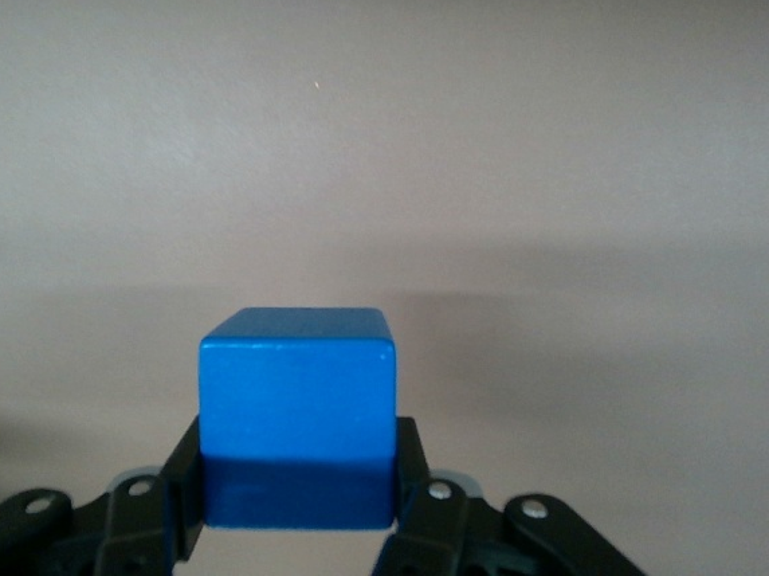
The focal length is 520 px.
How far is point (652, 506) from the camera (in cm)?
31.3
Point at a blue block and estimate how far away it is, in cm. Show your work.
Location: (295, 380)
Edges: (199, 418), (395, 418)
Apparent size = 395 − 199 = 196 px
Physical size ≈ 4.9 cm
Depth = focal length × physical size ÷ apparent size = 520 × 4.9 ÷ 196 = 13.0 cm
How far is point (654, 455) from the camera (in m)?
0.309
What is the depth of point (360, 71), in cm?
29.6
